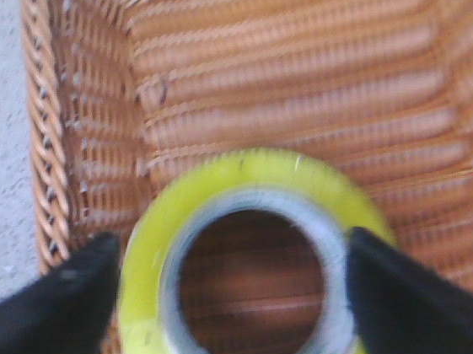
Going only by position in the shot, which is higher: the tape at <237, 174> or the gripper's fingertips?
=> the tape at <237, 174>
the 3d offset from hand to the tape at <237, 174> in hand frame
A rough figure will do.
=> right: 1 cm / up: 0 cm / forward: 7 cm
